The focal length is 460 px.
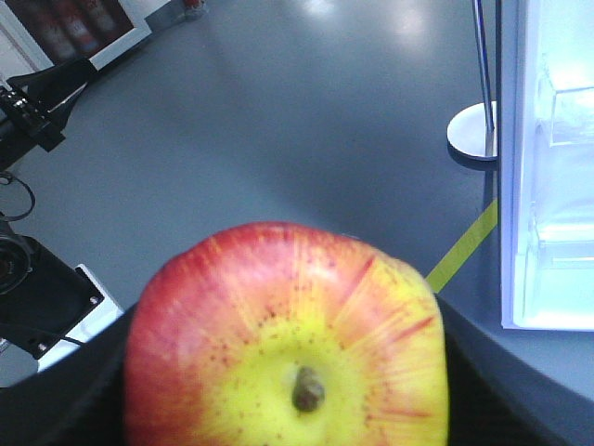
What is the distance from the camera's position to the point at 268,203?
68.21 inches

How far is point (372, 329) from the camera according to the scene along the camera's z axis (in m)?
0.084

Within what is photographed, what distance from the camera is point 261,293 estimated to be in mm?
83

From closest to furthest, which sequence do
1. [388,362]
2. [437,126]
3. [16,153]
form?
[388,362]
[16,153]
[437,126]

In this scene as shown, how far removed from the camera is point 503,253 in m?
0.859

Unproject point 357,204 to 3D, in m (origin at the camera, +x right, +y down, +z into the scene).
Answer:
(0.209, -0.007, 1.580)

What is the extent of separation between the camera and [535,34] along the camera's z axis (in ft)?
1.682

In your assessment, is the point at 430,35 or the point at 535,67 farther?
the point at 430,35

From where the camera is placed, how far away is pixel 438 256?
1338mm

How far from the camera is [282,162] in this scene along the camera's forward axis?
6.157 ft

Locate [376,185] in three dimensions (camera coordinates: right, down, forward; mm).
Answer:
(279, -76, 1616)

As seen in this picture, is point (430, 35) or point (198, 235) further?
point (430, 35)

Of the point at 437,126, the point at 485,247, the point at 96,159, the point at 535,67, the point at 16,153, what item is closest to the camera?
the point at 16,153

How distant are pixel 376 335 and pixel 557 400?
0.030 metres

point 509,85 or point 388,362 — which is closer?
point 388,362

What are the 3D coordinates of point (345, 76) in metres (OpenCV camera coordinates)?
(0.229, -0.617, 2.172)

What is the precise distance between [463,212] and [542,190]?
0.720 m

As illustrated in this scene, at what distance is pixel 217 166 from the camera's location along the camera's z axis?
2000mm

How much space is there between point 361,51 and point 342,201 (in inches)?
40.01

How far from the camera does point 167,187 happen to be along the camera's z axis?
79.09 inches

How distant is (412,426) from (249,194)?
68.39 inches

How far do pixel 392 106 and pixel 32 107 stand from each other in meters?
1.653

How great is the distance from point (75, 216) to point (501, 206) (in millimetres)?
1880
